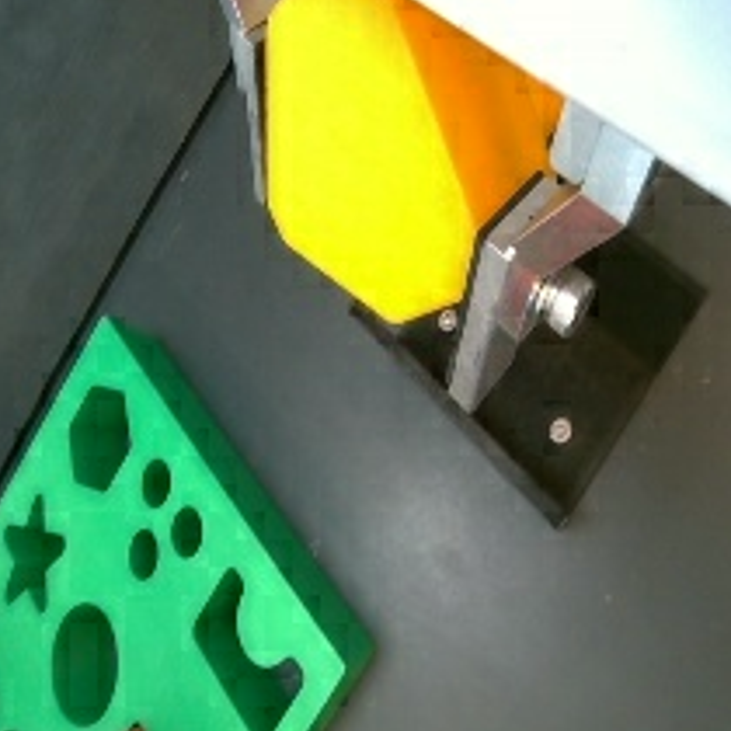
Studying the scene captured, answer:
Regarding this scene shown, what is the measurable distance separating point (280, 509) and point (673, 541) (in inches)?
8.51

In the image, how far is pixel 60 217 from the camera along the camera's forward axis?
388 mm

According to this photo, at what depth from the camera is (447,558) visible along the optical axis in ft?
1.002

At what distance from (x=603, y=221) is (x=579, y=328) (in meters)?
0.200

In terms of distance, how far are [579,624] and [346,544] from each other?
130mm

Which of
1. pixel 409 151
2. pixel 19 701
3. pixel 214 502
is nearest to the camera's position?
pixel 409 151

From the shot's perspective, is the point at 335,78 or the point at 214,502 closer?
the point at 335,78

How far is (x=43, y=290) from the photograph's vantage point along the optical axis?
39.7 cm

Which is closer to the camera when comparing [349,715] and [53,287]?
[349,715]

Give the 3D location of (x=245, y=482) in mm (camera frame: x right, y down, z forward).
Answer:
(-74, 54, 332)

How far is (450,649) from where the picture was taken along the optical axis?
297 mm

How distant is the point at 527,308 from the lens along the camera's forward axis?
4.63 inches

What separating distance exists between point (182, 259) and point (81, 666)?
0.219 metres

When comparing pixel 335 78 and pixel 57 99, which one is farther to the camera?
pixel 57 99

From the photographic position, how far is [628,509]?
0.921 ft

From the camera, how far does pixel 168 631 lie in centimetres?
29.8

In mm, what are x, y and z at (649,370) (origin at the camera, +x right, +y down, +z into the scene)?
(143, 2, 281)

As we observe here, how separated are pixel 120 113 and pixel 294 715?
1.065 feet

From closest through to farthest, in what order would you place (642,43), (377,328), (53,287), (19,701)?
(642,43) → (377,328) → (19,701) → (53,287)

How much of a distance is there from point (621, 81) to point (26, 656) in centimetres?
39.3

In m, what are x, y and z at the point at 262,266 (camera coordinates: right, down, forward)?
(-0.071, -0.051, 0.373)

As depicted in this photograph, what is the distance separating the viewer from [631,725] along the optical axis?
0.266 m

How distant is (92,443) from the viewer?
1.179ft
